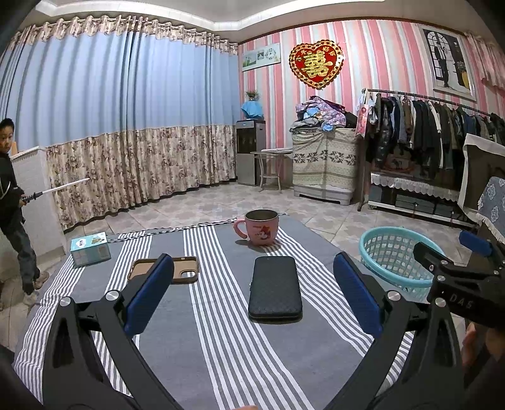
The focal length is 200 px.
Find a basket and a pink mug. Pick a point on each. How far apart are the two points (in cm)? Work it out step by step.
Basket: pixel (391, 255), depth ≈ 44.8 cm
Pink mug: pixel (261, 227), depth ≈ 42.4 cm
Difference across the image ≈ 40.2 cm
Depth difference = 44.8 - 42.4 = 2.4 cm
Total distance = sqrt(difference across the image^2 + depth difference^2) = sqrt(40.2^2 + 2.4^2) = 40.3 cm
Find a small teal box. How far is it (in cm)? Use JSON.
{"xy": [90, 248], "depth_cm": 32.8}
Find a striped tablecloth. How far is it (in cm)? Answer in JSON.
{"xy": [220, 340], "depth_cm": 20.8}
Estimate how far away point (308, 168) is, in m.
2.21
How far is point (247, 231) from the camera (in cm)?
44.8
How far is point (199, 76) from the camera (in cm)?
238.0
